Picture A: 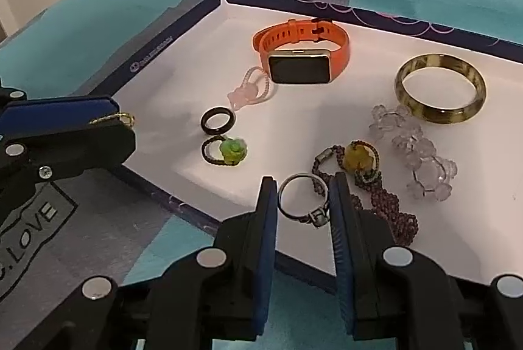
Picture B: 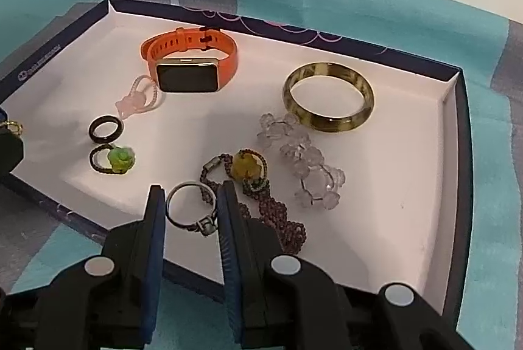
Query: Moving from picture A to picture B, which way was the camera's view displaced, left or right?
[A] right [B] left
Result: A
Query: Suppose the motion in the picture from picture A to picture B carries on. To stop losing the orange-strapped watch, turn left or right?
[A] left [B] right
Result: A
